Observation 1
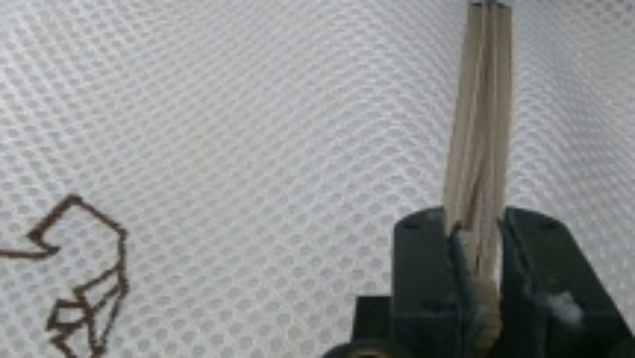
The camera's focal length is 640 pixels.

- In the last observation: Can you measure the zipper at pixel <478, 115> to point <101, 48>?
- 11.1 cm
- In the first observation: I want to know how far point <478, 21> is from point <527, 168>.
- 5.6 cm
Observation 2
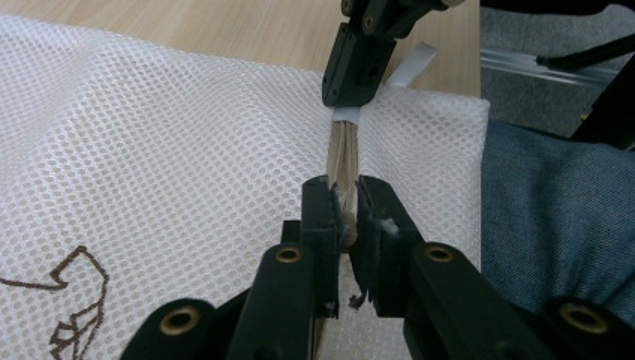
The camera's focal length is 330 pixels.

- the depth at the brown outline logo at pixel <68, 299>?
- 12.8 cm
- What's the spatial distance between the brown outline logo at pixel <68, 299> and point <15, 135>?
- 9.2 cm
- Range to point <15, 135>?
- 16.0 cm
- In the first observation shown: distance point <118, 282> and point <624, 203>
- 12.7 cm
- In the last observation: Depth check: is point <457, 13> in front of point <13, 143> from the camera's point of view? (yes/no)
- no
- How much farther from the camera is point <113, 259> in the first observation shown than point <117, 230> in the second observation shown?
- 2.4 cm
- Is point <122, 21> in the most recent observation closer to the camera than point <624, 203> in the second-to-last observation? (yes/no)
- no
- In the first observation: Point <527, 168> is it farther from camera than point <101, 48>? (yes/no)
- no
